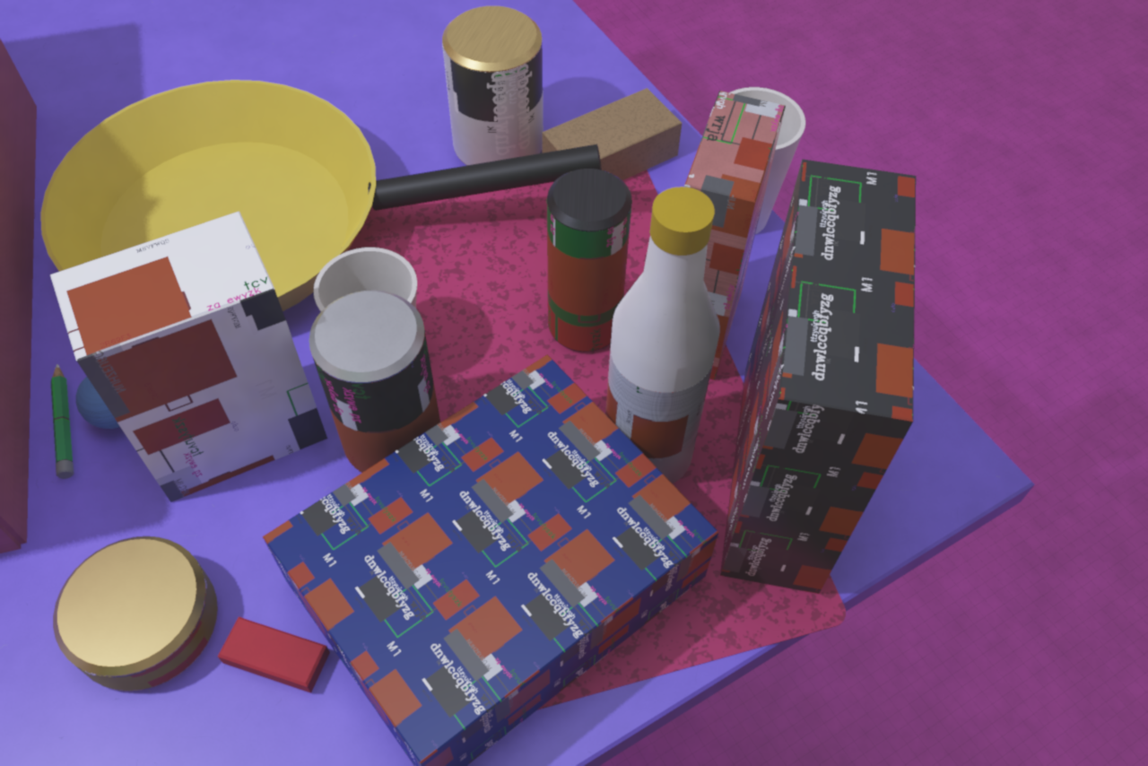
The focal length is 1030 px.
Operator: Estimate the camera's range to the box located at (491, 562).
a: 14.0 in
b: 22.6 in
c: 36.5 in
Robot: b
Operator: what is distance of the can located at (494, 83) to the camera
a: 73.1 in
b: 29.6 in
c: 46.5 in
Robot: b
Operator: closer to camera: the block located at (274, 654) or the surface at (832, 51)?
a: the block located at (274, 654)
b: the surface at (832, 51)
Robot: a
Operator: What's the 3D distance the box located at (491, 562) to the block located at (274, 654)?
a: 19.8 in
b: 5.5 in
c: 10.5 in
Robot: b
Operator: Checking: how far is the surface at (393, 75) from my camera right now?
a: 35.4 in
b: 74.6 in
c: 8.0 in
d: 16.8 in
Robot: a
